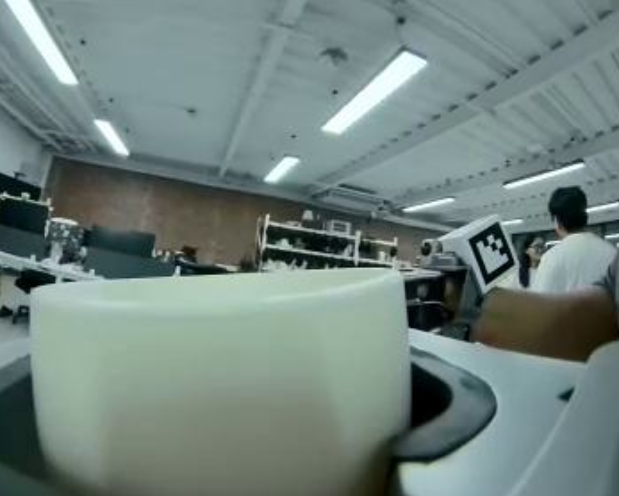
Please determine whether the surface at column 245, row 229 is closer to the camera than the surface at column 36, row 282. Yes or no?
no

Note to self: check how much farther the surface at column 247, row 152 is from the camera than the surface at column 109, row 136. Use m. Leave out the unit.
1.14

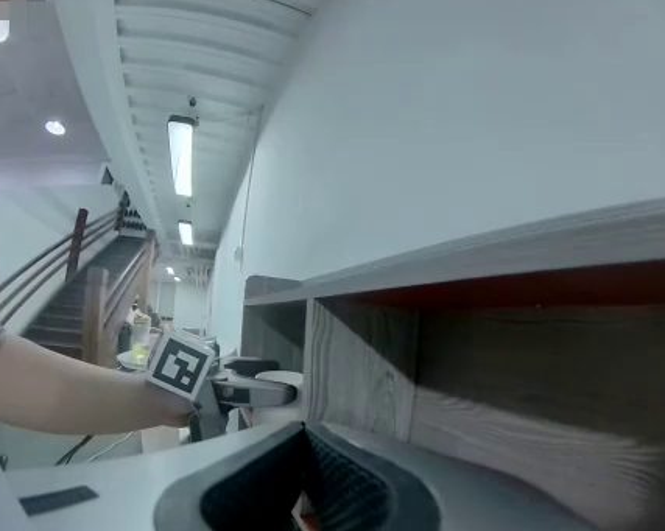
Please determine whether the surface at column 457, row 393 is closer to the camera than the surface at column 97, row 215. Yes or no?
yes

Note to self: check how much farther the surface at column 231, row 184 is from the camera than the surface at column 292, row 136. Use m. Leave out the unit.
1.72

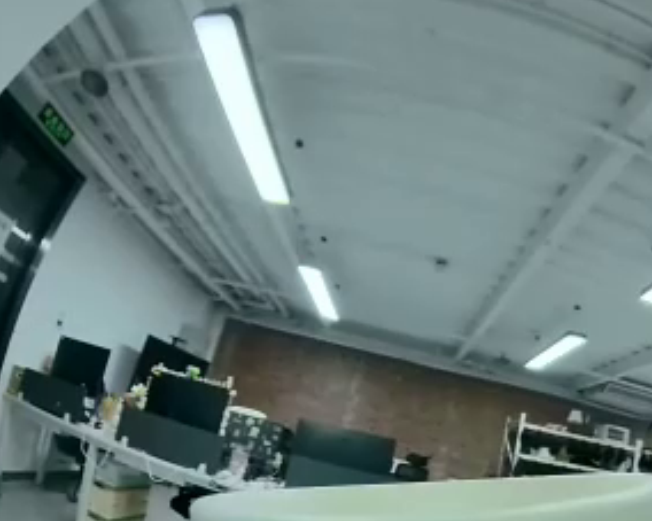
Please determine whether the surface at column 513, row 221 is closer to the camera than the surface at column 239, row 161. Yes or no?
yes

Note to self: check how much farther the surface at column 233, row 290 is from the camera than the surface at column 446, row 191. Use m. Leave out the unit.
2.38

